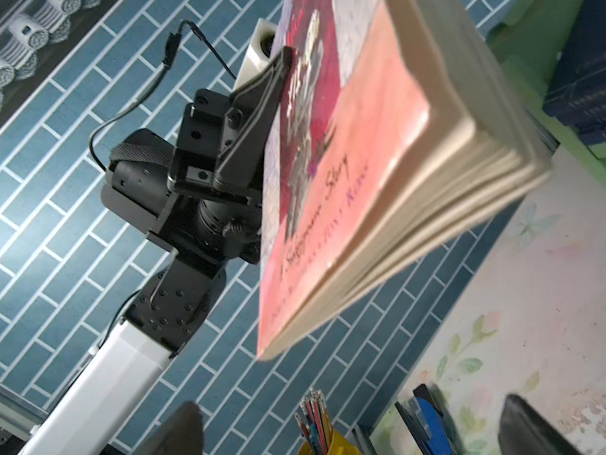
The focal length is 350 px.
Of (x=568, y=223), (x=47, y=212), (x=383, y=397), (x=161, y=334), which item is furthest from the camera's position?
(x=383, y=397)

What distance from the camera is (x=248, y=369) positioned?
0.698m

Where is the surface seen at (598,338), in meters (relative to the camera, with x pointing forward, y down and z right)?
(0.389, 0.127, 0.362)

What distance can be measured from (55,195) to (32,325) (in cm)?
21.2

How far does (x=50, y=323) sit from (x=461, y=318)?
738 mm

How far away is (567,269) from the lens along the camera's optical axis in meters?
0.485

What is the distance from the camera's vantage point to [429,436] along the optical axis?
0.497 metres

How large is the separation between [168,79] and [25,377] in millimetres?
545

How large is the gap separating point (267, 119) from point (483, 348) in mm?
526

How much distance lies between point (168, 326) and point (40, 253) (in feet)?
1.620

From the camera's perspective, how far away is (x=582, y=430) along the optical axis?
34.8 cm

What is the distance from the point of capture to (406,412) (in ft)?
1.874

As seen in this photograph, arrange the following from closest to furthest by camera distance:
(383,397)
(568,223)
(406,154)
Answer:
(406,154) → (568,223) → (383,397)

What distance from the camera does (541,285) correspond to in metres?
0.512

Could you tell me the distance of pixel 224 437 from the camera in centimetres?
69.9

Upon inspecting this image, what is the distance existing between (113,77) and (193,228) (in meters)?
0.499

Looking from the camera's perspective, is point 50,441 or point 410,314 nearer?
point 50,441

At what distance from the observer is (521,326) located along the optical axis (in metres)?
0.501

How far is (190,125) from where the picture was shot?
22.3cm

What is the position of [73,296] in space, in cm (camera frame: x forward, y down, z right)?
(66.9, 11.2, -39.7)

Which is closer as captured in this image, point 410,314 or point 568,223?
point 568,223

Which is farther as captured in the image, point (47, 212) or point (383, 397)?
point (383, 397)

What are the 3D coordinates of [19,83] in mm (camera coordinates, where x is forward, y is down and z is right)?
(646, -228, -472)
